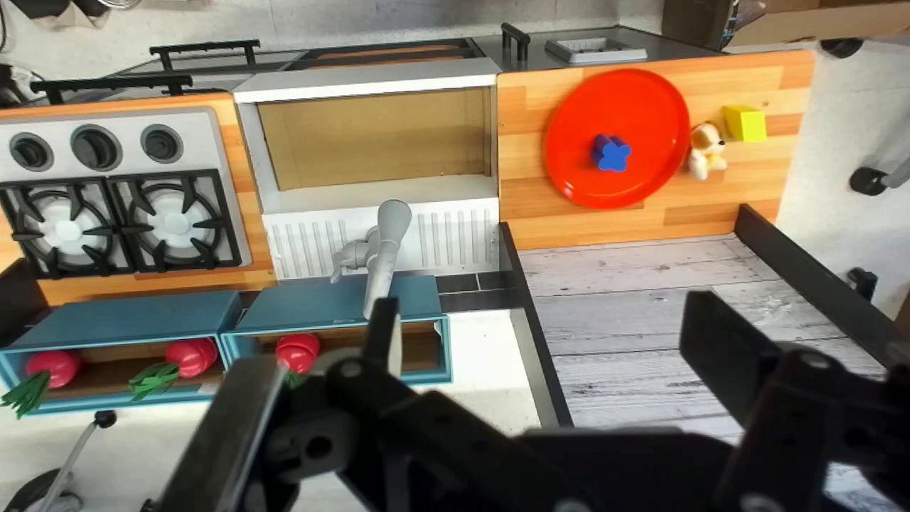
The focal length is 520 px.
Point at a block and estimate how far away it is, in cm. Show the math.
Pixel: (744, 123)
Endpoints: (743, 105), (743, 141)
Apparent size = 141 - 105 = 36 px
Physical size ≈ 4.5 cm
Distance = focal length * physical size / apparent size = 520 * 4.5 / 36 = 65.0 cm
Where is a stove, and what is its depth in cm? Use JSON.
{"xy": [121, 142], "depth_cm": 66.3}
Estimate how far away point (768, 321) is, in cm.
61.5
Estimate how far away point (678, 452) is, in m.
0.09
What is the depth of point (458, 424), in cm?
9.0
